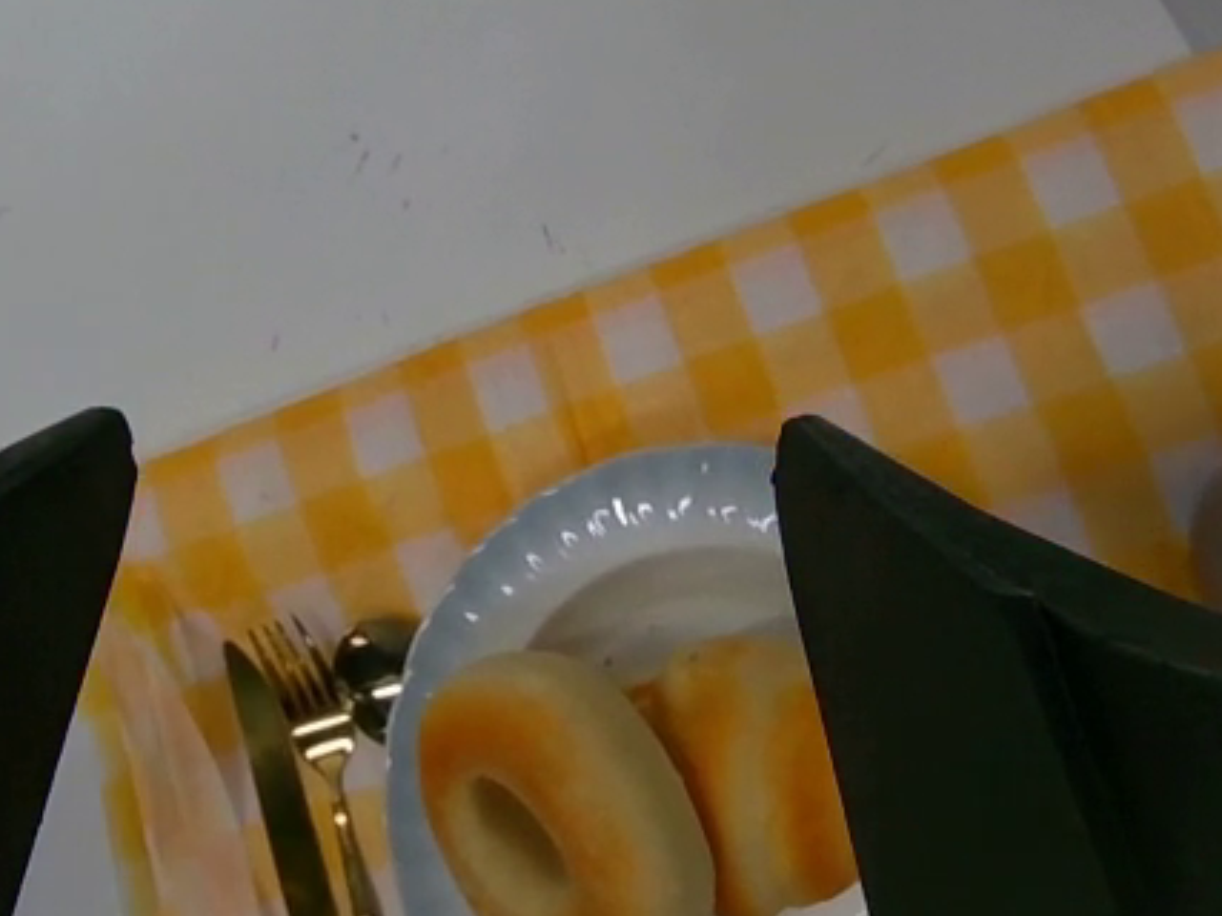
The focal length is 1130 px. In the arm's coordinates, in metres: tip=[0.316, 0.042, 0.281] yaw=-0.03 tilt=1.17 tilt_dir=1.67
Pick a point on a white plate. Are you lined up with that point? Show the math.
White plate: at (642, 559)
Spot straight below the gripper: (683, 544)
Gap right in the image ≈ -0.013 m
Gap up in the image ≈ -0.004 m
Image right, in the arm's axes = (cos(yaw), sin(yaw)) = (cos(-0.03), sin(-0.03)) = (1.000, -0.030)
Image up, in the arm's axes = (-sin(yaw), cos(yaw)) = (0.030, 1.000)
Move = gap right × image right + gap up × image up = -0.013 × (1.000, -0.030) + (-0.004) × (0.030, 1.000) = (-0.013, -0.004) m
Goal = tip + move = (0.316, 0.042) + (-0.013, -0.004) = (0.303, 0.038) m
Distance to move = √((-0.013)² + (-0.004)²) = 0.014 m
Lined up (within 0.02 m)? 0.014 < 0.02, so yes
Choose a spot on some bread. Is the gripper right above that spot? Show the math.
Bread: at (565, 825)
Spot straight below the gripper: (683, 544)
Gap right in the image ≈ -0.025 m
Gap up in the image ≈ -0.075 m
Image right, in the arm's axes = (cos(yaw), sin(yaw)) = (cos(-0.03), sin(-0.03)) = (1.000, -0.030)
Image up, in the arm's axes = (-sin(yaw), cos(yaw)) = (0.030, 1.000)
Move = gap right × image right + gap up × image up = -0.025 × (1.000, -0.030) + (-0.075) × (0.030, 1.000) = (-0.027, -0.074) m
Goal = tip + move = (0.316, 0.042) + (-0.027, -0.074) = (0.289, -0.032) m
Distance to move = √((-0.027)² + (-0.074)²) = 0.079 m
Lined up (within 0.02 m)? 0.079 ≥ 0.02, so no
